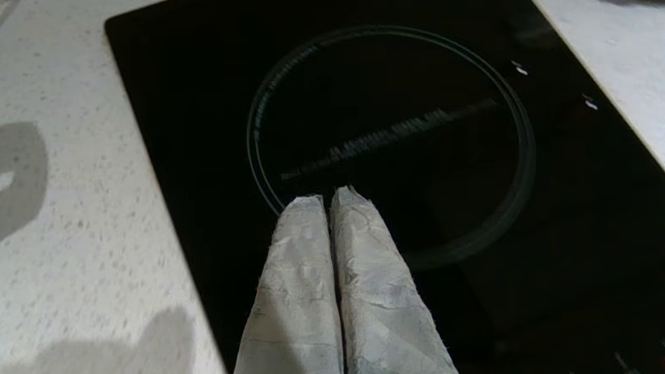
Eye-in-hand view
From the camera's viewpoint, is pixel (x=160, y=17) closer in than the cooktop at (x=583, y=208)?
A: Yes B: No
B

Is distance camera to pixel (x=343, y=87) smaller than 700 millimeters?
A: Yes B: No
A

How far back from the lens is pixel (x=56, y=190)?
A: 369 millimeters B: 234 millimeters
A

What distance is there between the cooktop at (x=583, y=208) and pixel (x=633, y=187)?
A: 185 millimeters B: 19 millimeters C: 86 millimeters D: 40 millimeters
D

